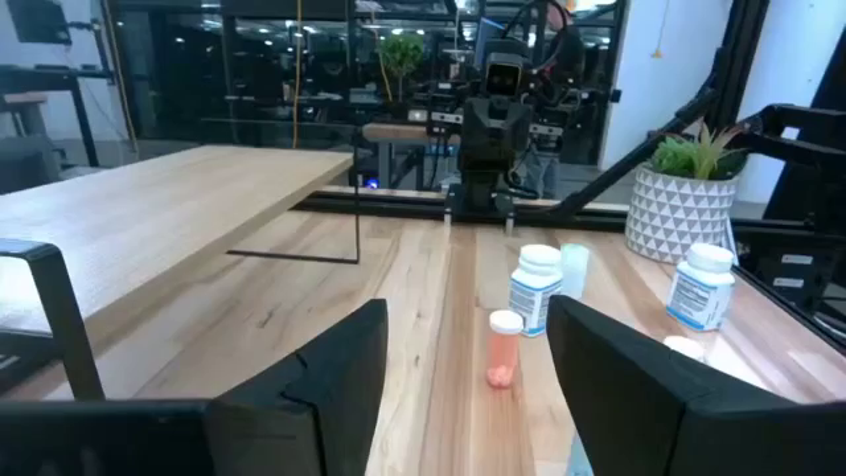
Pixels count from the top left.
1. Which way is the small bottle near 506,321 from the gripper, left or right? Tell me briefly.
With respect to the fingers, the small bottle near 506,321 is located on the right.
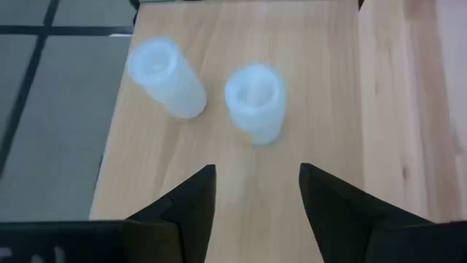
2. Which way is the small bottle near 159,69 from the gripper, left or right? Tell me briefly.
With respect to the fingers, the small bottle near 159,69 is located on the left.
